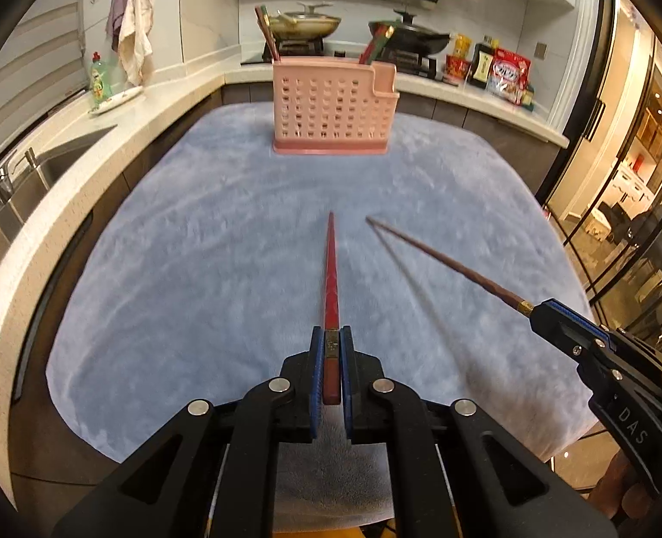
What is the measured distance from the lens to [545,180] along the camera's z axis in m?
0.861

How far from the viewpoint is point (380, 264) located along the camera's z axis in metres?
0.263

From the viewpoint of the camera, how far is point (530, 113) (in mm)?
763

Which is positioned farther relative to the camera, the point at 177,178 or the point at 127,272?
the point at 177,178

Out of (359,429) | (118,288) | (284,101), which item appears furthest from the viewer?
(284,101)

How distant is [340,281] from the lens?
9.66 inches

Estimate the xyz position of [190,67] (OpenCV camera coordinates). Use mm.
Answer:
(-460, -652, 582)

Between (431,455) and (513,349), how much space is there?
0.231 meters

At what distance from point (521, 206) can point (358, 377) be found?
0.452m

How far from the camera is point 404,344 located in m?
0.213

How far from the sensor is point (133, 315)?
7.80 inches

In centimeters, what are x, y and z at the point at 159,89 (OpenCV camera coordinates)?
(-51.0, -52.8, 52.3)

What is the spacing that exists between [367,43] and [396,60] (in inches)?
12.26

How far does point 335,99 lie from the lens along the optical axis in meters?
0.314

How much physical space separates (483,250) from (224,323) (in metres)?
0.300

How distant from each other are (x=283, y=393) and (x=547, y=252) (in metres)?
0.421

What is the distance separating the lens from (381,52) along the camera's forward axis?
0.785 m

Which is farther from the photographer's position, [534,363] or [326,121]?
[326,121]

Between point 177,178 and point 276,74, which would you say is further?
point 177,178

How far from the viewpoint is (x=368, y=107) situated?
0.333m

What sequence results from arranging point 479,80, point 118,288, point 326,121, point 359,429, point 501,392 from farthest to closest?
point 479,80 → point 326,121 → point 118,288 → point 501,392 → point 359,429

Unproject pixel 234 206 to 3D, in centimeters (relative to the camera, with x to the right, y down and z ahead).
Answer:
(-11.4, -7.4, 29.5)

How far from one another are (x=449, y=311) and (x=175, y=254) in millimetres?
285
